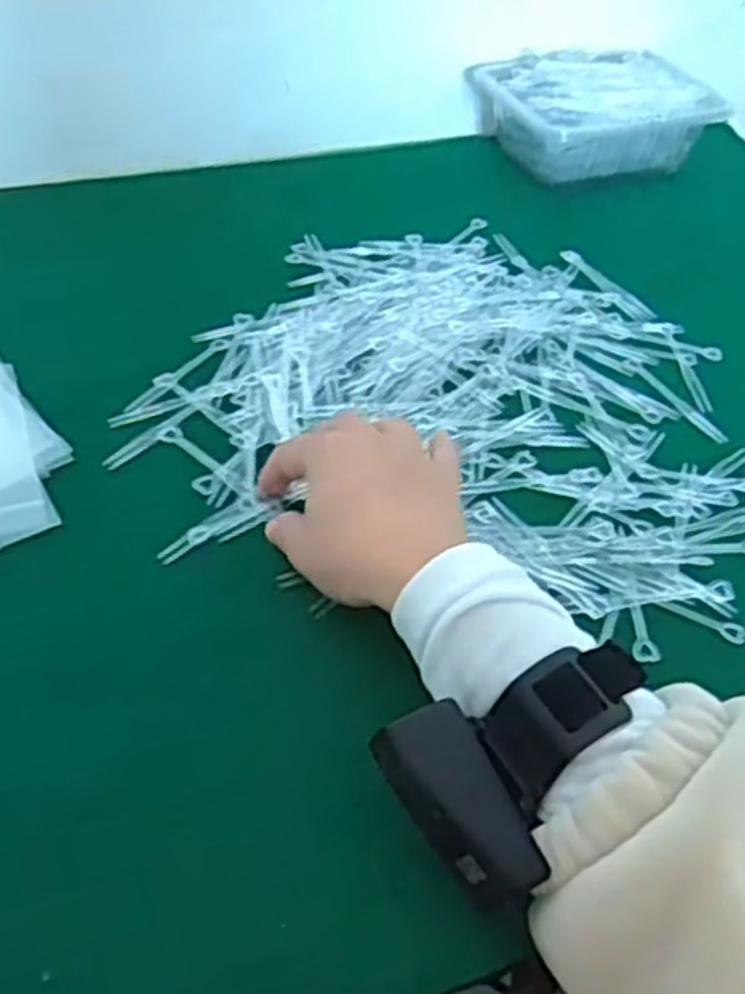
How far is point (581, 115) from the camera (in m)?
0.748
